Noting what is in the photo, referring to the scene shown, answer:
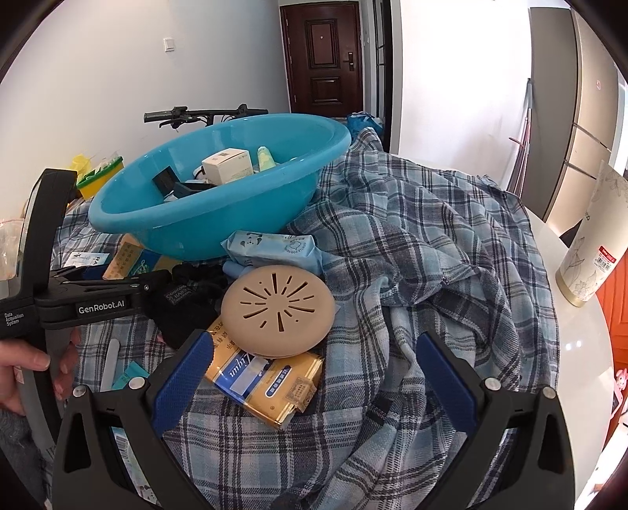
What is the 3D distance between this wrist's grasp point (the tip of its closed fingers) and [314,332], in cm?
2.3

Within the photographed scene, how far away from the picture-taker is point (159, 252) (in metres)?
0.210

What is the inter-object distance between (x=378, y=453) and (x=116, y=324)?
0.866ft

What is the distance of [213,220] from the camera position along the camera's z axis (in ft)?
0.594

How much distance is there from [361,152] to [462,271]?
31.9 centimetres

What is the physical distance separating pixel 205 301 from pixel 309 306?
8.4 centimetres

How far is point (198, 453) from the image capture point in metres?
0.110

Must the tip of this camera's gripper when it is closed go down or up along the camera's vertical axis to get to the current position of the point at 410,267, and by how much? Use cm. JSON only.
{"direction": "up", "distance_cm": 3.2}

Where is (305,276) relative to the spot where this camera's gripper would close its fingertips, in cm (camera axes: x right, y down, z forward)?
(-0.6, -2.5, 5.5)

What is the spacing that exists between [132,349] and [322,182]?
12.97 inches

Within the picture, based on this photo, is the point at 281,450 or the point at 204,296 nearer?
the point at 281,450

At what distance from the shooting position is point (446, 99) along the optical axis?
1.038m

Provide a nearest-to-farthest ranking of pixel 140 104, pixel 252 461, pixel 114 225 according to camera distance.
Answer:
pixel 252 461 → pixel 114 225 → pixel 140 104

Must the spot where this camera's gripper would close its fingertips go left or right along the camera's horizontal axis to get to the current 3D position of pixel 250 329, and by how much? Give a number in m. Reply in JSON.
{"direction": "left", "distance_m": 0.041}

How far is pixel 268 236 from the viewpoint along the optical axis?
200mm

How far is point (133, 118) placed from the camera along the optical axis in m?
0.721

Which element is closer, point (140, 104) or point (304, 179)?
point (304, 179)

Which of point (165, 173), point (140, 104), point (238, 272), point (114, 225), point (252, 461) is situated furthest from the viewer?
point (140, 104)

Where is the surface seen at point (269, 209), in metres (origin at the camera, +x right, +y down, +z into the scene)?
(-0.038, -0.046, 0.205)

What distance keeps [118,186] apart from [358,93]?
159.24 inches

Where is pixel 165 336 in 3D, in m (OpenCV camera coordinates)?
(-0.110, 0.056, 0.150)

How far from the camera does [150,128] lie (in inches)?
33.61

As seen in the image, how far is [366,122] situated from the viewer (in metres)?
2.205

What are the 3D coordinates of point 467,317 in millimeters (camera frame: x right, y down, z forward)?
(120, 43, 156)

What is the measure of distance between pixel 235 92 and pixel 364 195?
6.805ft

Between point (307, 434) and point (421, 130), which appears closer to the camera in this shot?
point (307, 434)

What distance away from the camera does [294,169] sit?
0.171m
